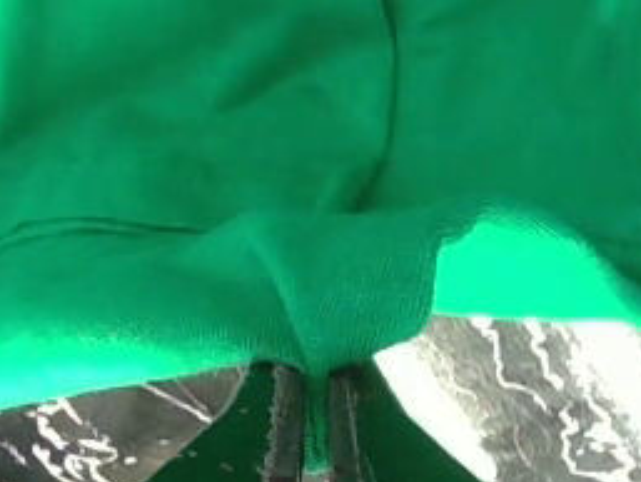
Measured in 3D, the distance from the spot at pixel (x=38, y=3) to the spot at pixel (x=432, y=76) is 0.102 m.
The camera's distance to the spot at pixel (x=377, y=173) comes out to 0.250 m.
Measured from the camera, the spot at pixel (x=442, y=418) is 0.360 m away.
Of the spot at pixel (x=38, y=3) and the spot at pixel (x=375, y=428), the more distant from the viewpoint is the spot at pixel (x=38, y=3).
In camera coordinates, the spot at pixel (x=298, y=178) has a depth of 0.253 m.
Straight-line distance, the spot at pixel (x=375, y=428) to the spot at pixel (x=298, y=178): 0.152 m.
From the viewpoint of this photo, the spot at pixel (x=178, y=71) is 0.253 m away.
